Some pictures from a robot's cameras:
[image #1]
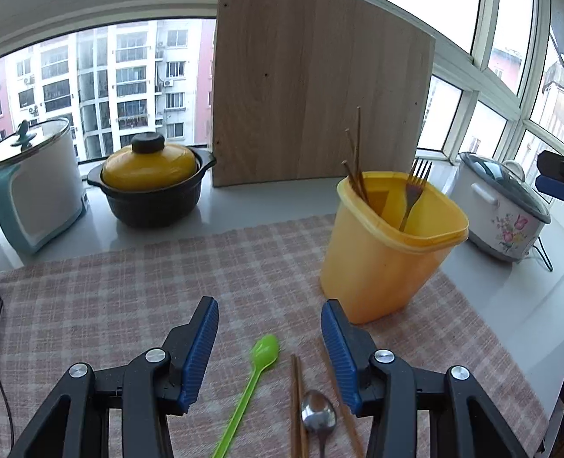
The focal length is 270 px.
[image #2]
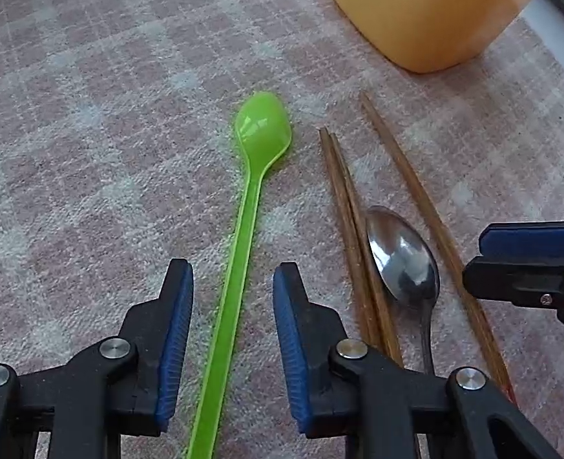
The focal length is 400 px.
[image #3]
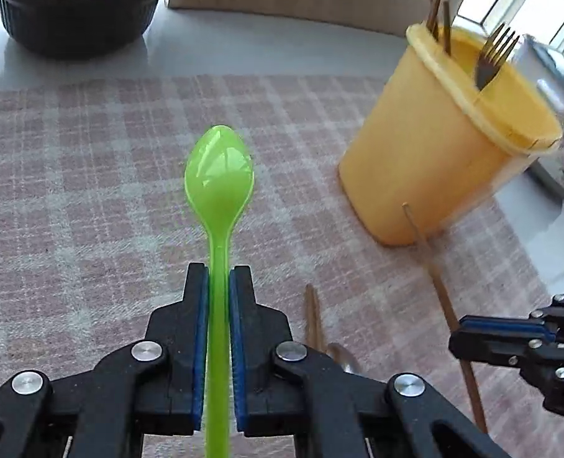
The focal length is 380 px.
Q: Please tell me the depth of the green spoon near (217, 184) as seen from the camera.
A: 12.7 cm from the camera.
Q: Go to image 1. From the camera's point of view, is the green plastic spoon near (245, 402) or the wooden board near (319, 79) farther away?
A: The wooden board is further.
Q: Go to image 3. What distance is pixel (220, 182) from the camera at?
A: 12.7 cm from the camera.
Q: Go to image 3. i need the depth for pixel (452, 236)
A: Approximately 34.2 cm.
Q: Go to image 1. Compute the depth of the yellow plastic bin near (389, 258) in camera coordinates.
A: Around 21.5 cm.
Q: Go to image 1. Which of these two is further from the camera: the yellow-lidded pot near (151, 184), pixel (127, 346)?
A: The farther one is the yellow-lidded pot near (151, 184).
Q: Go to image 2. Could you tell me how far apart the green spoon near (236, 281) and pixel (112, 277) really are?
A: Approximately 4.5 cm.
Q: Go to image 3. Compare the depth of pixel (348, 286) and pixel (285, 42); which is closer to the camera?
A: Pixel (348, 286) is closest.
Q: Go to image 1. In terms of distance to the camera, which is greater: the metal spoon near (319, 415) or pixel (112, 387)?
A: Farther: the metal spoon near (319, 415)
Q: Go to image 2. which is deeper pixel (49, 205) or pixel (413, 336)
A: Pixel (413, 336), by depth.
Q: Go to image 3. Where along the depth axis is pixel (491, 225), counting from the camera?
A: Looks like 38.2 cm.
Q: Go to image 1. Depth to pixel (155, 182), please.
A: Estimated at 32.0 cm.
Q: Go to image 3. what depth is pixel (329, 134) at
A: Around 34.1 cm.
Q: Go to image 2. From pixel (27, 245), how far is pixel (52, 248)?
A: Looks like 1.0 cm.
